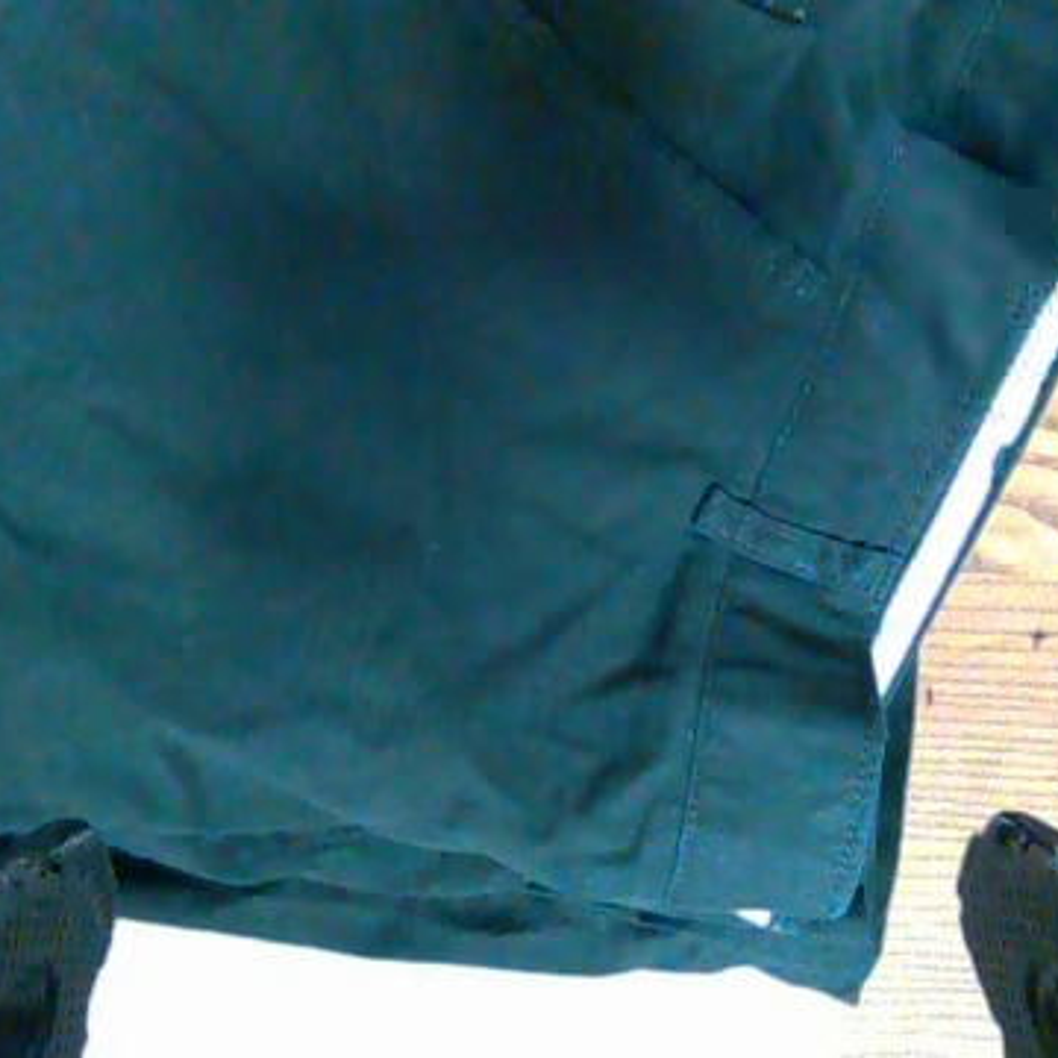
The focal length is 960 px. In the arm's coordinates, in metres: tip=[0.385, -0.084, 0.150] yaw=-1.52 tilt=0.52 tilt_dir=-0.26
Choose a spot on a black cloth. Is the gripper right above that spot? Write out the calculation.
Black cloth: at (448, 327)
Where the gripper would land: (446, 701)
Offset right in the image: about 0.000 m
Offset up in the image: about 0.083 m
Image right, in the arm's axes = (cos(yaw), sin(yaw)) = (cos(-1.52), sin(-1.52)) = (0.051, -0.999)
Image up, in the arm's axes = (-sin(yaw), cos(yaw)) = (0.999, 0.051)
Move = offset right * image right + offset up * image up = 0.000 * (0.051, -0.999) + 0.083 * (0.999, 0.051) = (0.083, 0.004) m
Goal = tip + move = (0.385, -0.084) + (0.083, 0.004) = (0.468, -0.080) m
Length of the move = sqrt(0.083^2 + 0.004^2) = 0.083 m
Lined up (within 0.02 m)? 0.083 >= 0.02, so no
